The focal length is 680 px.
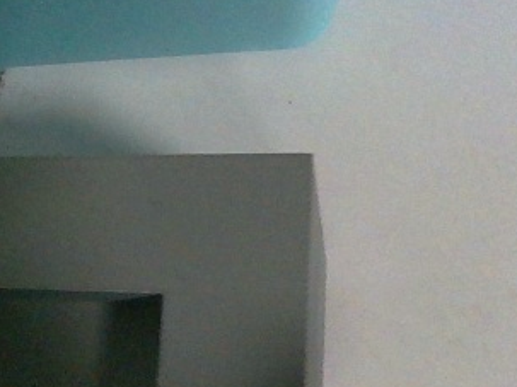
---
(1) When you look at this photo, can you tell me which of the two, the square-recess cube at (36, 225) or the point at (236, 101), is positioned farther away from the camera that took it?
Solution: The point at (236, 101)
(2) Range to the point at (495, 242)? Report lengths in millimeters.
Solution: 171 millimeters
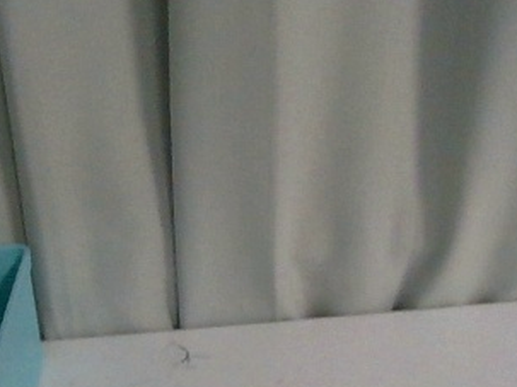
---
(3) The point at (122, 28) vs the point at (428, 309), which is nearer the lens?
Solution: The point at (122, 28)
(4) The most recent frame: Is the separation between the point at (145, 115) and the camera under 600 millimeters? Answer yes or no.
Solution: Yes
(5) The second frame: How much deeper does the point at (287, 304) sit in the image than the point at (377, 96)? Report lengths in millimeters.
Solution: 77 millimeters
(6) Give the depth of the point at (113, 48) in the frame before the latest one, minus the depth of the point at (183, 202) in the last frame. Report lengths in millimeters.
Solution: -340 millimeters
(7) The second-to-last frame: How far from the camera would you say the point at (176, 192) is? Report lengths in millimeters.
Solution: 100 millimeters
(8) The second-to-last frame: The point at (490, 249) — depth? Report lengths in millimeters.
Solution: 171 millimeters
